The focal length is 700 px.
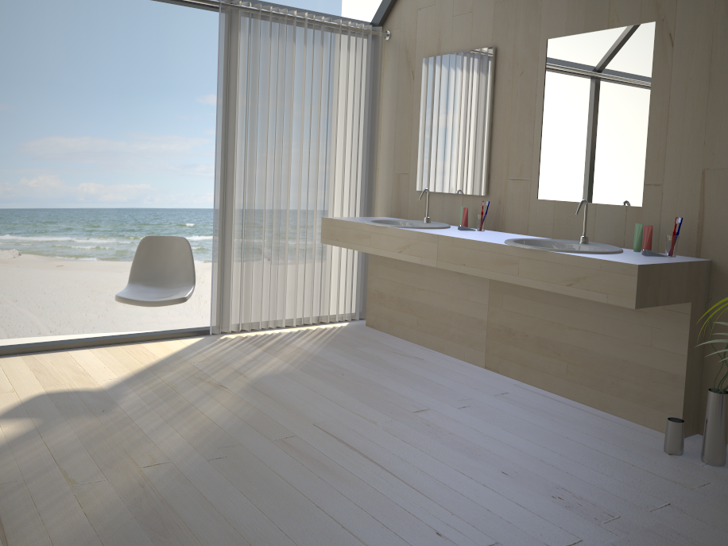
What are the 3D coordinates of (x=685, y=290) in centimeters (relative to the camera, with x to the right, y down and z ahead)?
(135, 7, 294)

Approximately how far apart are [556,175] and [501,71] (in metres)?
0.74

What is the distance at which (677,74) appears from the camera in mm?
3095

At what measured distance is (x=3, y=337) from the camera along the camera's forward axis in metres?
13.3

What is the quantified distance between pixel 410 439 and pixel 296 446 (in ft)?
1.55

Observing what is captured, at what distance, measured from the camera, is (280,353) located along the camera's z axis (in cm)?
420

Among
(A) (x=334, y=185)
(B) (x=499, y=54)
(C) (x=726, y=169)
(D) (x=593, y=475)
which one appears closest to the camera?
(D) (x=593, y=475)

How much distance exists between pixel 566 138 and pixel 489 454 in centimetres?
173

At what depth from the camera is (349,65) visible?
15.4 ft

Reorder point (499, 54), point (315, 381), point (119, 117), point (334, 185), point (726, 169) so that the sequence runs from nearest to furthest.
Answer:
point (726, 169), point (315, 381), point (499, 54), point (334, 185), point (119, 117)

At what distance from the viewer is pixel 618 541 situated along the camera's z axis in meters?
2.19

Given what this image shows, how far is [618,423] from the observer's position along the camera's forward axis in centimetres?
323

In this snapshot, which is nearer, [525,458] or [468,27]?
[525,458]

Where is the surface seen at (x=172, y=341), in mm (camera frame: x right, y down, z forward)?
(-1168, 415, 4371)

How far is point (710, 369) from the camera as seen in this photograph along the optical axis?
3.07m

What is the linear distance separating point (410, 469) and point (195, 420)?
3.23 feet

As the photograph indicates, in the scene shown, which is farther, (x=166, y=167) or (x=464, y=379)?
(x=166, y=167)

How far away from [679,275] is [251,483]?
189 cm

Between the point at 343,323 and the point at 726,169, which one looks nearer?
the point at 726,169

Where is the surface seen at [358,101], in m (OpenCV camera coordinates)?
(-0.04, -1.19, 4.80)

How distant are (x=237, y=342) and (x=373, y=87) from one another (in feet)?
6.50

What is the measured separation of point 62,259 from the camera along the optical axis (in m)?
13.6

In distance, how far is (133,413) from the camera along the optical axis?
3111 millimetres
